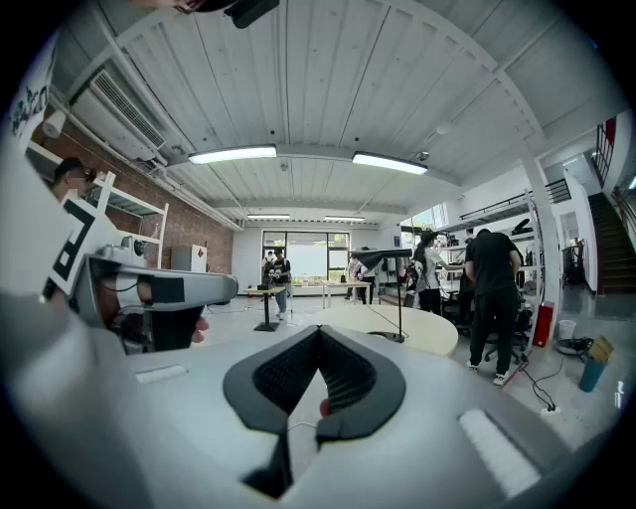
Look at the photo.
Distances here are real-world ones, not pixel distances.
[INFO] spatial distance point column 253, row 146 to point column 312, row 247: 3.16 meters.
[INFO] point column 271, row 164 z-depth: 1.90 meters.
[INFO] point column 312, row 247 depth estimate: 4.23 meters.
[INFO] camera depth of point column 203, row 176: 1.95 meters.
